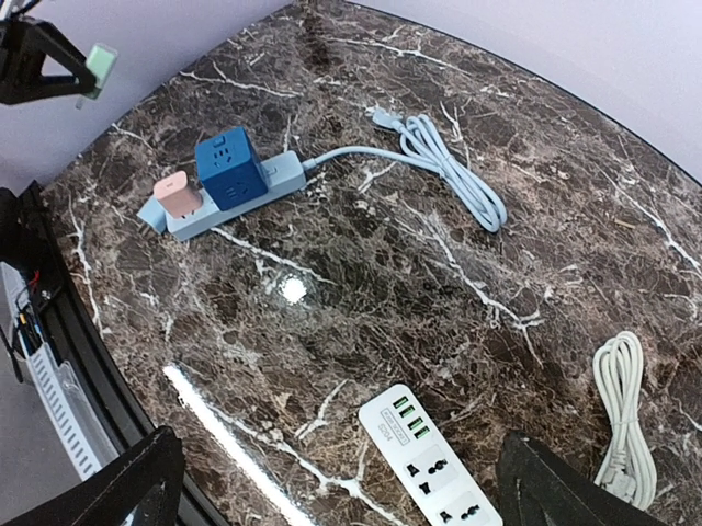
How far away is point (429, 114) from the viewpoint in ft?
1.54

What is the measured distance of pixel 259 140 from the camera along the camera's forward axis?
0.49 meters

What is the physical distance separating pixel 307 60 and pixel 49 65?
450 mm

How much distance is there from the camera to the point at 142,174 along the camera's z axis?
0.50 meters

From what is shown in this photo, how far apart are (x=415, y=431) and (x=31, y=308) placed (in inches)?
21.04

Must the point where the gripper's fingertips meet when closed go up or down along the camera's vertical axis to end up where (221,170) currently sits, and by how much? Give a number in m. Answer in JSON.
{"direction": "up", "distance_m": 0.145}

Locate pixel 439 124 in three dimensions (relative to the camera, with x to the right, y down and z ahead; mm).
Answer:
(129, -183, 459)

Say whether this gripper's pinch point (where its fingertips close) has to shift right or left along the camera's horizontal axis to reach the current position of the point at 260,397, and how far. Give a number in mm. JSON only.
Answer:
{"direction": "left", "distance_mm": 77}

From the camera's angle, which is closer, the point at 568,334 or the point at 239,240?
the point at 568,334

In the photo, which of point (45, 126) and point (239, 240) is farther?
point (45, 126)

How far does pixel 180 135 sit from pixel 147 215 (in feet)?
0.56

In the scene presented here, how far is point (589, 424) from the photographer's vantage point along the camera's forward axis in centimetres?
28.1

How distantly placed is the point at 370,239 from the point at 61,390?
418mm

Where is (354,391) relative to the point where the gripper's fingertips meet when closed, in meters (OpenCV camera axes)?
(0.012, 0.065, 0.236)

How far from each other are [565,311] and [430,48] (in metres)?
0.46

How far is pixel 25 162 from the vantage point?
0.51 metres

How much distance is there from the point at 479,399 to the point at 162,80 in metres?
0.77

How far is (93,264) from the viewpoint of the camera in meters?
0.44

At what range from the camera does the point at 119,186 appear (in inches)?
19.43

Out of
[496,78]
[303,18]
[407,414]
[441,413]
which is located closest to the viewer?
[407,414]

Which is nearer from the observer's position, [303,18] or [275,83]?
[275,83]

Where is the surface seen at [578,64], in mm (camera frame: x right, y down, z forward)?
(362, -304, 438)

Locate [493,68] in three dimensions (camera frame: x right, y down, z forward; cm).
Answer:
(23.9, -30.7, 50.5)

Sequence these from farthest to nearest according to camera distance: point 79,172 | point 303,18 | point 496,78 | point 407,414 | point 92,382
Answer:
1. point 303,18
2. point 79,172
3. point 496,78
4. point 92,382
5. point 407,414

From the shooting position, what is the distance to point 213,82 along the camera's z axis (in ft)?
1.88

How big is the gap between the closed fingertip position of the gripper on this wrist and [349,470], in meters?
0.24

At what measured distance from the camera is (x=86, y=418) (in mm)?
340
